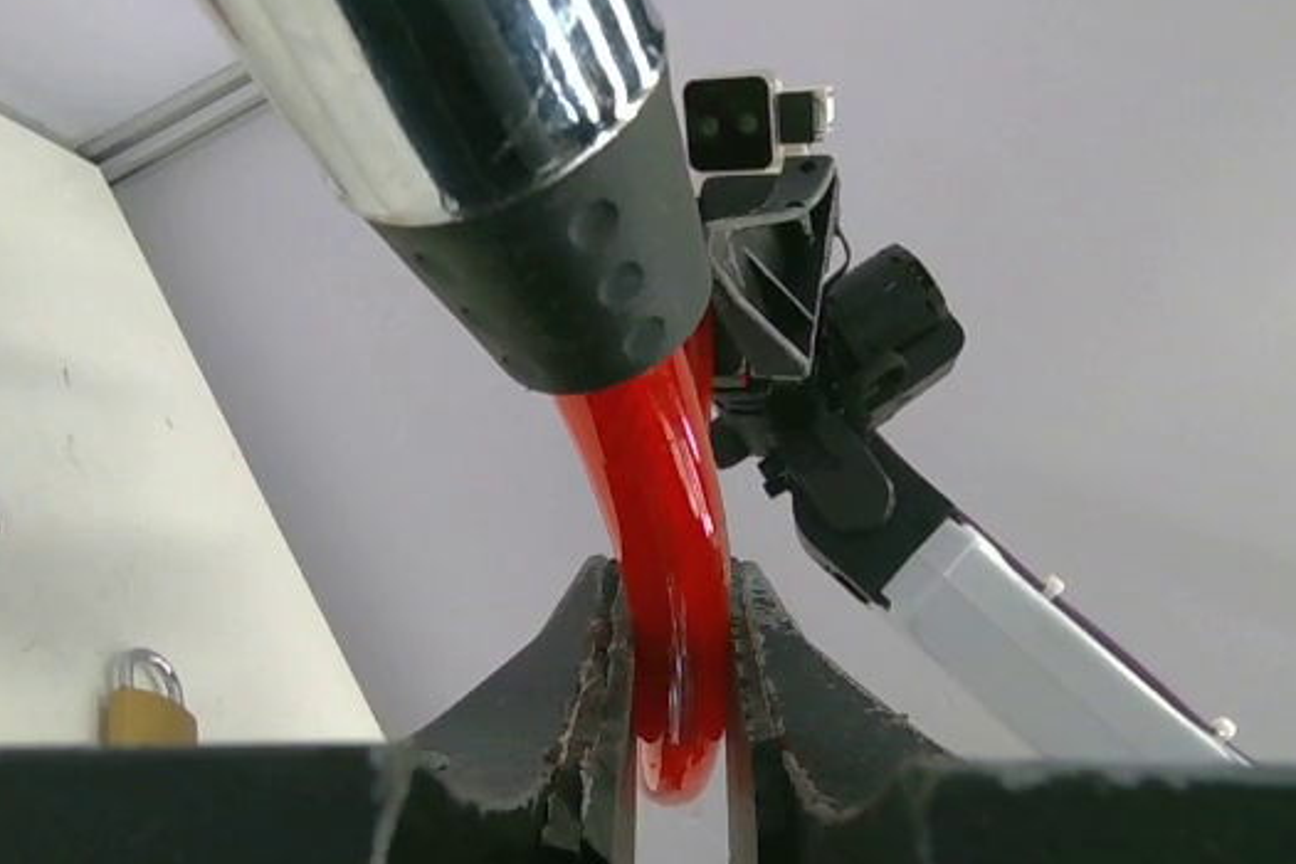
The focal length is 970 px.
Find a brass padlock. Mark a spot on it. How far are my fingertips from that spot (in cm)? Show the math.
Where the fingertips would meet: pixel (688, 581), depth ≈ 14.9 cm
Brass padlock: pixel (139, 714), depth ≈ 43.6 cm
Ahead = object depth - fingertip depth = 43.6 - 14.9 = 28.7 cm
Right of the fingertips ≈ -24.9 cm
Down from the fingertips ≈ 9.6 cm
Distance = √(ahead² + right² + down²) = √(28.7² + (-24.9)² + 9.6²) = 39.2 cm
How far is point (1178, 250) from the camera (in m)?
0.721
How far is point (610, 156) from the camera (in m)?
0.069
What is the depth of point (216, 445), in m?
0.668
